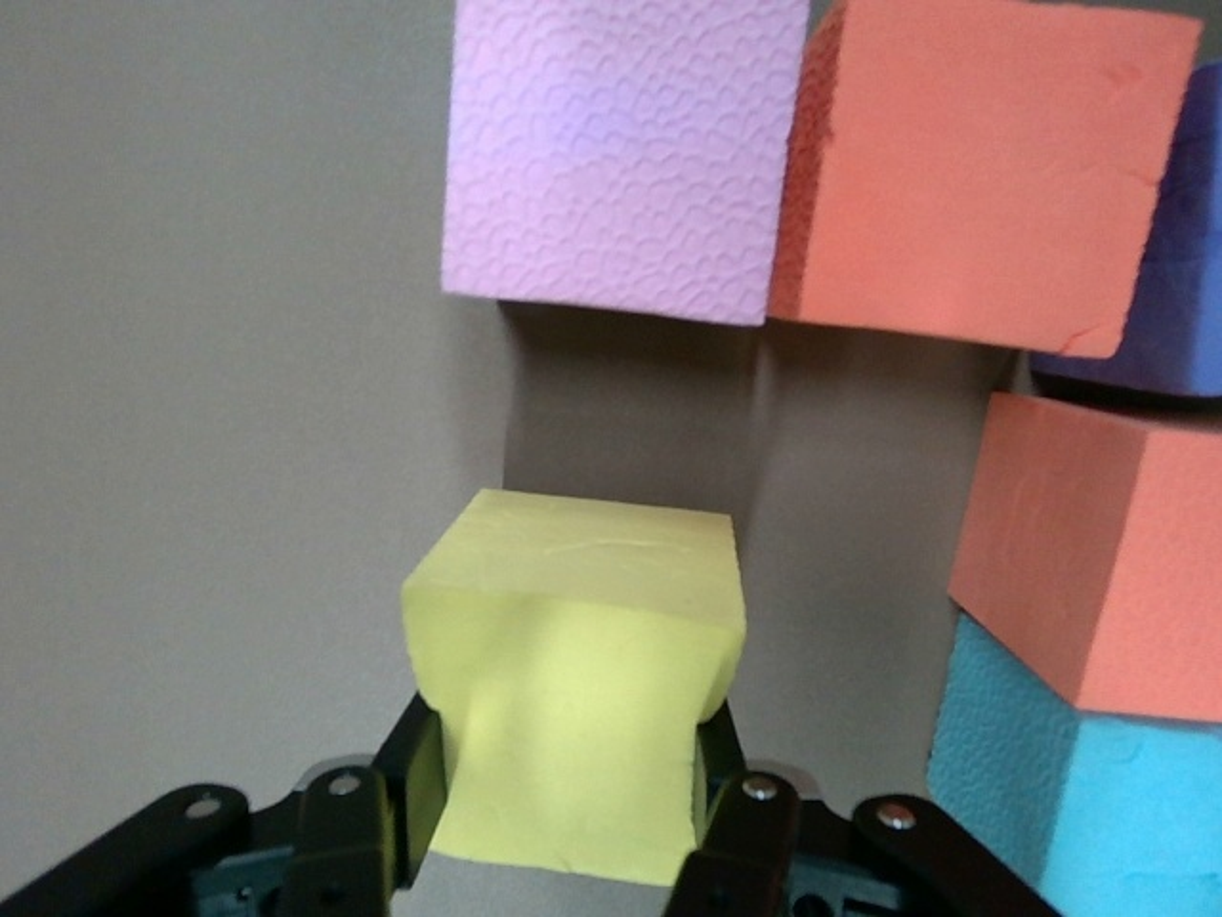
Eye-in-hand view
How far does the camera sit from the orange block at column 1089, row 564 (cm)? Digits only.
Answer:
15.3
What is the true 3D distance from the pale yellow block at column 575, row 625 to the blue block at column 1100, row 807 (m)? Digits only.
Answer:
0.127
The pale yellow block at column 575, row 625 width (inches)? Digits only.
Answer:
2.2
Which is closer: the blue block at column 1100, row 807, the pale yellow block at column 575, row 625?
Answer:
pale yellow block
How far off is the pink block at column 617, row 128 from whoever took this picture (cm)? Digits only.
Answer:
12.9
